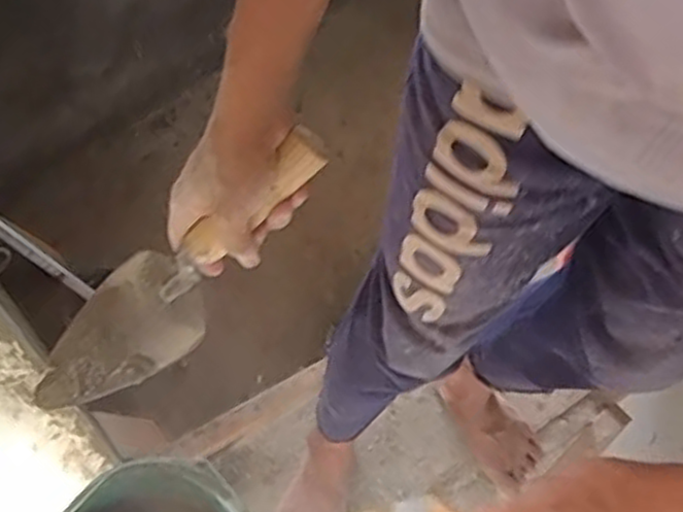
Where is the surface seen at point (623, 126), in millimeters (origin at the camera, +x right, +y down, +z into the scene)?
(144, -67, 404)

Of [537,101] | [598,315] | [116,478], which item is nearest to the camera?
[537,101]

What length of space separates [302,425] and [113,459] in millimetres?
415

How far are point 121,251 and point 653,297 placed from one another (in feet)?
6.98

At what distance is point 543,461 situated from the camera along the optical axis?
1.18 metres

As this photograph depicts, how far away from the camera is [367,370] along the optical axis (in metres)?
0.82

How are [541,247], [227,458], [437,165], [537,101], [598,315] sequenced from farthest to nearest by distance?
[227,458] > [598,315] > [541,247] > [437,165] > [537,101]

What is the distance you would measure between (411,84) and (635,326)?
11.98 inches

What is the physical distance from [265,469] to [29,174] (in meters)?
1.44

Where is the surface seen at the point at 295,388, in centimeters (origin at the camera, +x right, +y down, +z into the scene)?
(-8.3, 23.5, 135.4)

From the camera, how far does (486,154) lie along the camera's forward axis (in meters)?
0.54

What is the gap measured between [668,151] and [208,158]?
0.27 metres

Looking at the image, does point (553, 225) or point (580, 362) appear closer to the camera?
point (553, 225)

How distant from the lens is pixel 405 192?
0.63 m

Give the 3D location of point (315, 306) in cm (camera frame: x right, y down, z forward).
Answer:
(-7.7, 15.0, 227.2)

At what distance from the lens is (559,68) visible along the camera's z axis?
41.1 cm

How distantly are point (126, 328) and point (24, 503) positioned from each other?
186.6 centimetres

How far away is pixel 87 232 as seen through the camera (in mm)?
2403

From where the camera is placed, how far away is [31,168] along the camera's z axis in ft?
7.10

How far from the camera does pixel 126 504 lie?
3.046 ft

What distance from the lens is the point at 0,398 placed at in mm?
968

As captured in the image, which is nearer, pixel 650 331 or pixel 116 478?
pixel 650 331

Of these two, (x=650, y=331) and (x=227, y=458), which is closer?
(x=650, y=331)
